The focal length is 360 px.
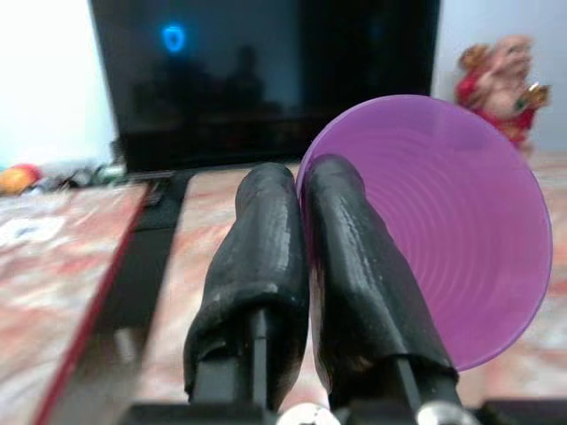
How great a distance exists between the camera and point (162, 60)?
2.994ft

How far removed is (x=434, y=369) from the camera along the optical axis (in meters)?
0.061

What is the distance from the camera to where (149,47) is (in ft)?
2.930

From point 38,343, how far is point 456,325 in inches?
14.67

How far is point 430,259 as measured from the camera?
126 millimetres

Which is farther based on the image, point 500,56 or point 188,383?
point 500,56

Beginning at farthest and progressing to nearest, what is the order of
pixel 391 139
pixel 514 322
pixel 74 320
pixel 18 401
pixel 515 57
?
pixel 515 57, pixel 74 320, pixel 18 401, pixel 391 139, pixel 514 322

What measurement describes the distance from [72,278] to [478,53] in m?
1.372

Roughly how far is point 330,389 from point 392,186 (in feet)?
0.251

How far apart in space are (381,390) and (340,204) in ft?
0.111

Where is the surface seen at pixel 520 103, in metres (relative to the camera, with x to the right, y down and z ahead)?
(0.840, -0.378, 1.253)

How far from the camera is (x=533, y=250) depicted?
0.100 metres

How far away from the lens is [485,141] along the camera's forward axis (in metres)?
0.110

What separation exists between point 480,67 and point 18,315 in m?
1.433

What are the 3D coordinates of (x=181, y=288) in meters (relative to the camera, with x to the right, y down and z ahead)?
(-0.112, 0.086, 0.394)

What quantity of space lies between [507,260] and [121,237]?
0.542 m

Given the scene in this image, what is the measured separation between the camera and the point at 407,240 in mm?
131

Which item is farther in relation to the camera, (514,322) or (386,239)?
(514,322)

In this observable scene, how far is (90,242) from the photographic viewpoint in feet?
1.750

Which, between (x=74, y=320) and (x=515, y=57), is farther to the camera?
(x=515, y=57)

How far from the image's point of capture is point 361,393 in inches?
2.60

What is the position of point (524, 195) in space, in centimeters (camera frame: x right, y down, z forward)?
(7.1, -0.4, 10.5)

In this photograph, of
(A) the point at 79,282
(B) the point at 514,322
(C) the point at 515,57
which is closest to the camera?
(B) the point at 514,322
